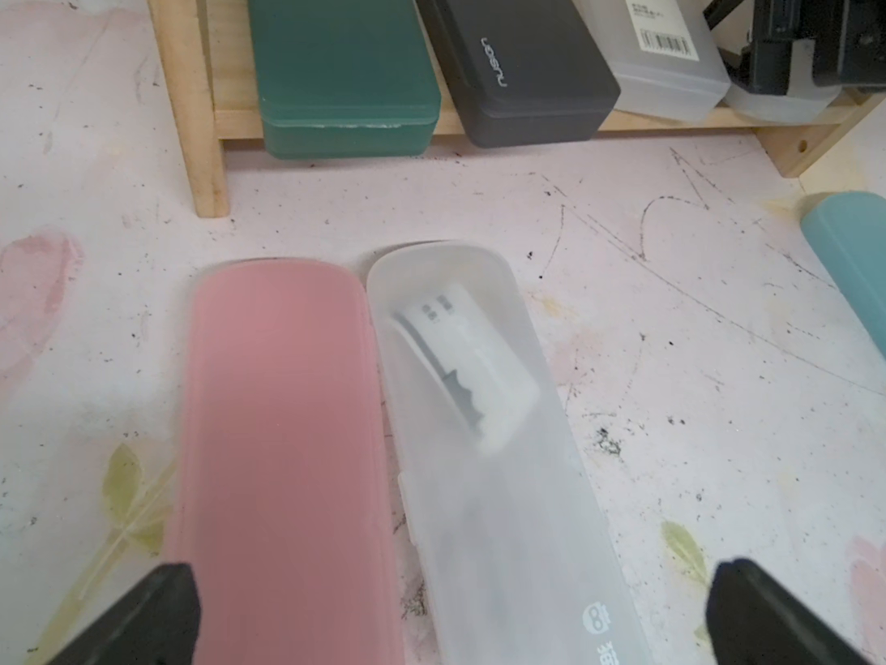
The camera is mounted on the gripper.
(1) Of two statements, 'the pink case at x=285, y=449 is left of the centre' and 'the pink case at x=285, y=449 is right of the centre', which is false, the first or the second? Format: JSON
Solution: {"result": "the second"}
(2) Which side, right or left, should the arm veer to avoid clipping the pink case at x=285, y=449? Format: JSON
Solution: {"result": "right"}
